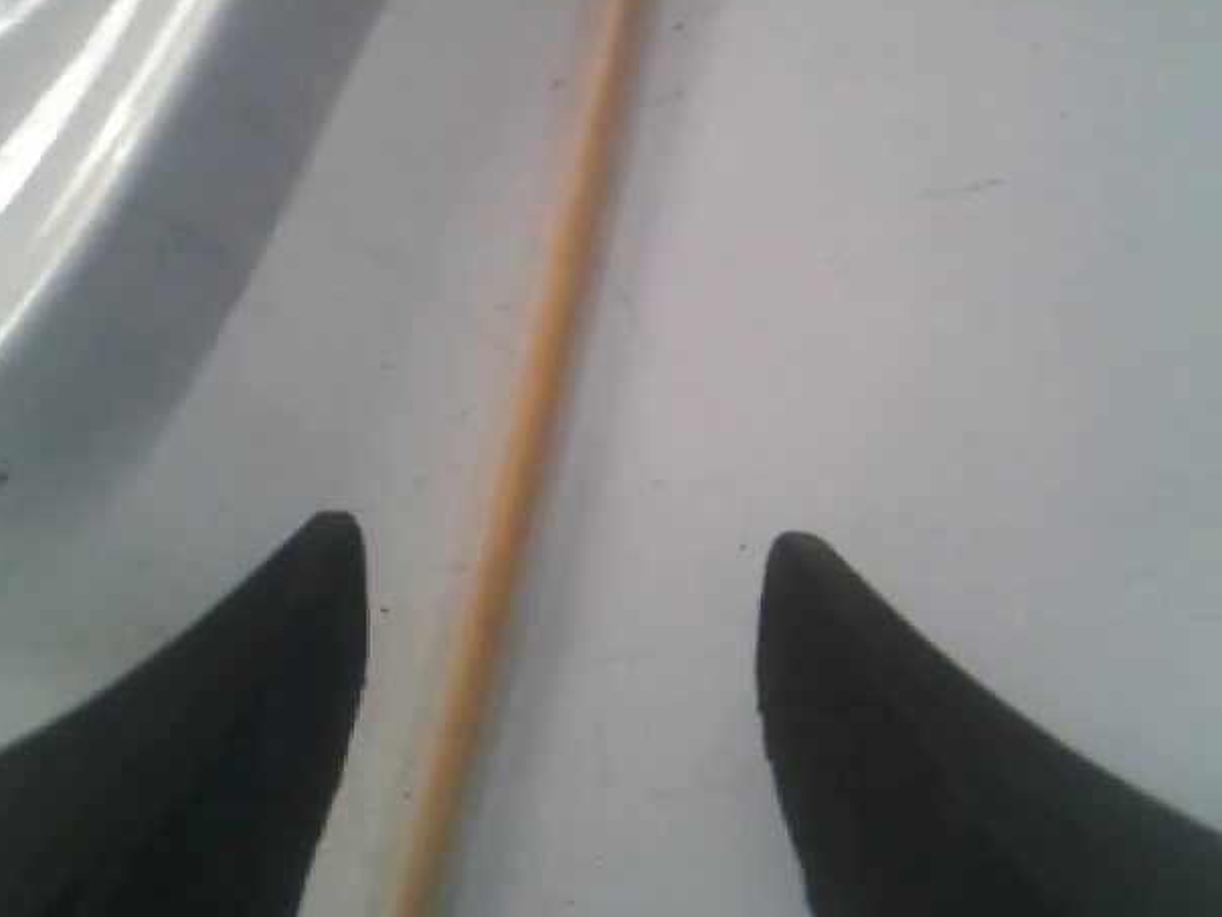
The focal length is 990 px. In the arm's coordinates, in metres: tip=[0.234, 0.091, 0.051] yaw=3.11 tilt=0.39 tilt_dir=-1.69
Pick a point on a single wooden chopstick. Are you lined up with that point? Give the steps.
Single wooden chopstick: pixel (545, 351)
Going straight down, the gripper lands at: (552, 591)
Gap right in the image ≈ -0.002 m
Gap up in the image ≈ 0.041 m
Image right, in the arm's axes = (cos(yaw), sin(yaw)) = (cos(3.11), sin(3.11)) = (-1.000, 0.032)
Image up, in the arm's axes = (-sin(yaw), cos(yaw)) = (-0.032, -1.000)
Move = gap right * image right + gap up * image up = -0.002 * (-1.000, 0.032) + 0.041 * (-0.032, -1.000) = (0.001, -0.041) m
Target = tip + move = (0.234, 0.091) + (0.001, -0.041) = (0.235, 0.050) m
Length of the move = sqrt(0.001^2 + (-0.041)^2) = 0.041 m
Lined up (within 0.02 m)? 0.041 >= 0.02, so no
